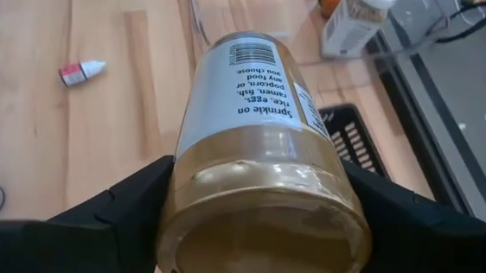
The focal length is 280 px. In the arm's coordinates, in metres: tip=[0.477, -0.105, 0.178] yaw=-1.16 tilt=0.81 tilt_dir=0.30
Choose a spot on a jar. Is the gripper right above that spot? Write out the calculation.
Jar: at (250, 110)
Going straight down, the gripper lands at: (257, 166)
Gap right in the picture ≈ -0.008 m
Gap up in the picture ≈ 0.007 m
Picture right, in the arm's axes = (cos(yaw), sin(yaw)) = (cos(-1.16), sin(-1.16)) = (0.399, -0.917)
Picture up, in the arm's axes = (-sin(yaw), cos(yaw)) = (0.917, 0.399)
Move = gap right * picture right + gap up * picture up = -0.008 * (0.399, -0.917) + 0.007 * (0.917, 0.399) = (0.003, 0.010) m
Target = tip + move = (0.477, -0.105) + (0.003, 0.010) = (0.480, -0.095) m
Length of the move = sqrt(0.003^2 + 0.010^2) = 0.010 m
Lined up (within 0.02 m)? 0.010 < 0.02, so yes
